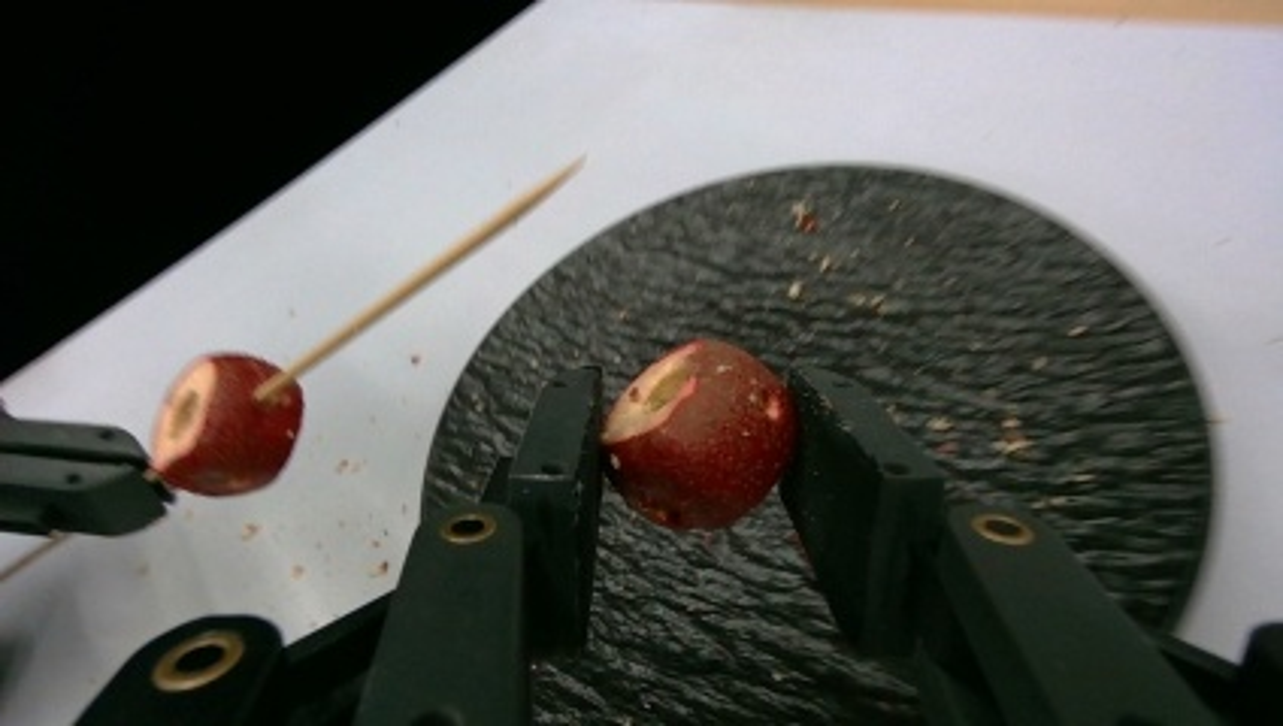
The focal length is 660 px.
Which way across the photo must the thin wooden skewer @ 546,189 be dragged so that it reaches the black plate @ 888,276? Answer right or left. right
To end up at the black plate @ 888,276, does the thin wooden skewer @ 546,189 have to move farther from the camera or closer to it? closer
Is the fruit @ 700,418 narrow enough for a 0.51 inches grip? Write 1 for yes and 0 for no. 0
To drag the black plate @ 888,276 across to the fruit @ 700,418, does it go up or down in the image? down
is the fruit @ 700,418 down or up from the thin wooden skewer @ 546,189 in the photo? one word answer down
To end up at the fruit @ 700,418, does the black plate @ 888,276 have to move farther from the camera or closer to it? closer
